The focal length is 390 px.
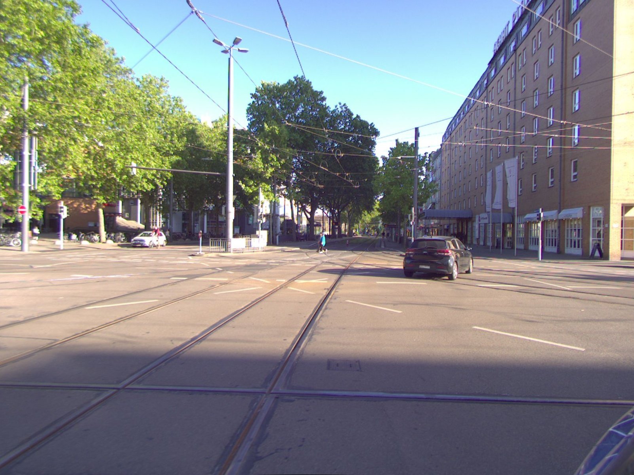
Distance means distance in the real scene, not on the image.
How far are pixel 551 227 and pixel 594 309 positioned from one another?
3387 centimetres

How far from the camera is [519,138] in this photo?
45.4m

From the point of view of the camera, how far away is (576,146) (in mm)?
32858

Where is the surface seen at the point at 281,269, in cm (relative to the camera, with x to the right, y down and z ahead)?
(-131, 112, 1436)

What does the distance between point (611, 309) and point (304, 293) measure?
6.24m

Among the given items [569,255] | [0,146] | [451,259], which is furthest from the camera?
[0,146]

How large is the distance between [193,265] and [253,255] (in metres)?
6.70

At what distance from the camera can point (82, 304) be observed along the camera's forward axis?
7.18 m

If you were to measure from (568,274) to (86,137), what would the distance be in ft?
129

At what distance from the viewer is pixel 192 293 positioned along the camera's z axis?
8553 mm

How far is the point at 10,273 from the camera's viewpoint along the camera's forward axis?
1135 centimetres

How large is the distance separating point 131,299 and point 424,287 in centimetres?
700

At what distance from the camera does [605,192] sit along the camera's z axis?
28.7m

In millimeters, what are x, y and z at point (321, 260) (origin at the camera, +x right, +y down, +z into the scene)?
(237, 1088, 19413)

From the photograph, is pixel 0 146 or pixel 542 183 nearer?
pixel 0 146

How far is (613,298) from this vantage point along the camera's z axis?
9491 mm

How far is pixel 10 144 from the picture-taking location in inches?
1109

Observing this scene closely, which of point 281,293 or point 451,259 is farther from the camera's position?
point 451,259

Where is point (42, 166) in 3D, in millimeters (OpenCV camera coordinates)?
(-22053, -5501, 30825)

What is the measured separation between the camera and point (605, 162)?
2872 cm

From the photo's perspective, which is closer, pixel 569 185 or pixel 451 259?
pixel 451 259

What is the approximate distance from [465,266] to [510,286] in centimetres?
339

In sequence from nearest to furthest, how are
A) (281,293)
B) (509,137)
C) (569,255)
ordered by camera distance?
(281,293), (569,255), (509,137)
